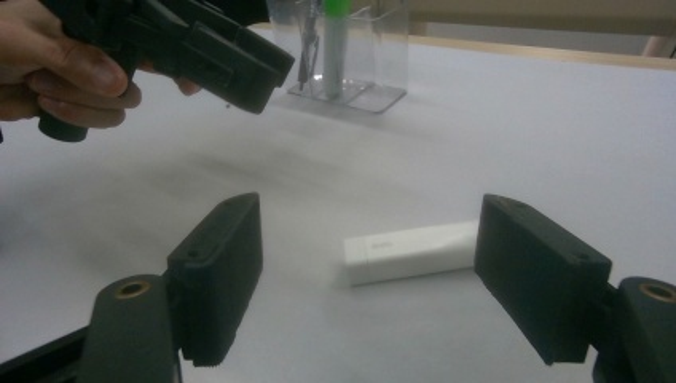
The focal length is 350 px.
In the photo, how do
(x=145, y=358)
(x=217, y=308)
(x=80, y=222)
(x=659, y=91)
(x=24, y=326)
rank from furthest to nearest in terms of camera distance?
1. (x=659, y=91)
2. (x=80, y=222)
3. (x=24, y=326)
4. (x=217, y=308)
5. (x=145, y=358)

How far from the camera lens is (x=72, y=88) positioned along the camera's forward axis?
0.188 m

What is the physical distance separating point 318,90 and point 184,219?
7.57 inches

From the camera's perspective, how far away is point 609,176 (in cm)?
23.3

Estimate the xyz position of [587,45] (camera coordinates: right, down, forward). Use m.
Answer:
(1.361, -0.795, 1.871)

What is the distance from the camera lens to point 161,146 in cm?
33.4

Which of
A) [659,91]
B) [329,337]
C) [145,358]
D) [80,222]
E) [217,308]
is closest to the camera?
[145,358]

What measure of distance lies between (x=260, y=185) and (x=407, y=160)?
0.116 meters

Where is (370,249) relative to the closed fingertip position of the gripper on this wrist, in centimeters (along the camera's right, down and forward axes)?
(0.8, 2.4, 6.8)

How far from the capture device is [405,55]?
0.332m

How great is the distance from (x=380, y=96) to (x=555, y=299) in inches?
10.96

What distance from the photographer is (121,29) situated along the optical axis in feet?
0.473

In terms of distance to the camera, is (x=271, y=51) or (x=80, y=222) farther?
(x=80, y=222)

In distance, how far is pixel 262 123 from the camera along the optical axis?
34.5 cm

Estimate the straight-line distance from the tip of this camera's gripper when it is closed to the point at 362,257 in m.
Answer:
0.071

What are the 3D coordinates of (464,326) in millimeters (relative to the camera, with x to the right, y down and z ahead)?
(61, 65, 166)

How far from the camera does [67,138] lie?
21.1 cm

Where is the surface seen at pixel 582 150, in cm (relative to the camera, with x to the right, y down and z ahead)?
(18.4, -3.0, 25.7)

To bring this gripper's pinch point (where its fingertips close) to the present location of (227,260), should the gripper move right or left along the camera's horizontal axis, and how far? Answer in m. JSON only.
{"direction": "left", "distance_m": 0.033}

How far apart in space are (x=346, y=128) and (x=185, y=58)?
18.5 centimetres

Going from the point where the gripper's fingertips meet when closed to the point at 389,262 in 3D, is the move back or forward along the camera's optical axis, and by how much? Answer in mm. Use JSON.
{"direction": "forward", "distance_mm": 63}

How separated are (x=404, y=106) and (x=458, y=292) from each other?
0.213m

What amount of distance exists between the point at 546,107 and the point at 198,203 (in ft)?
1.014

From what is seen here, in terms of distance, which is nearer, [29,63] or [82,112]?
[29,63]

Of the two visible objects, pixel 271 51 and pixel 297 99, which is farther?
pixel 297 99

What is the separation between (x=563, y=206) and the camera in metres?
0.217

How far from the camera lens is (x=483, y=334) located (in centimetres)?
16.2
